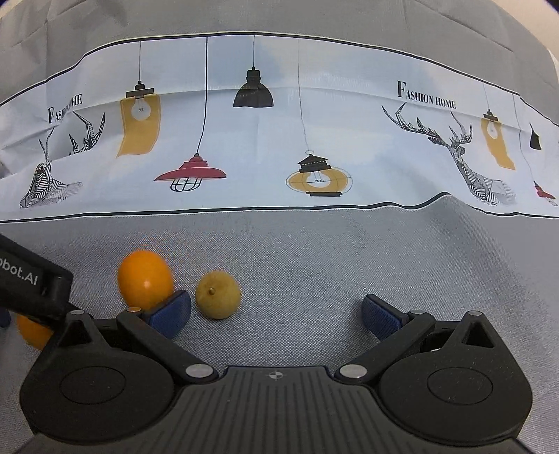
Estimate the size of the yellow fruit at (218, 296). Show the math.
Physical span ≈ 2.5 cm
Edge pixels: (201, 279), (234, 312)
Span in the image = √((234 - 201)² + (312 - 279)²) = 47 px
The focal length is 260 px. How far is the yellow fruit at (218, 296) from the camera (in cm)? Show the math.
Depth = focal length × physical span / span in the image = 260 × 2.5 / 47 = 13.8 cm
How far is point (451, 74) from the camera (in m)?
0.332
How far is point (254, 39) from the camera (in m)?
0.302
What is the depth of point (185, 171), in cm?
27.4
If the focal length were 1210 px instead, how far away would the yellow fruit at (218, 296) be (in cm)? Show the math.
Depth = focal length × physical span / span in the image = 1210 × 2.5 / 47 = 64.4 cm
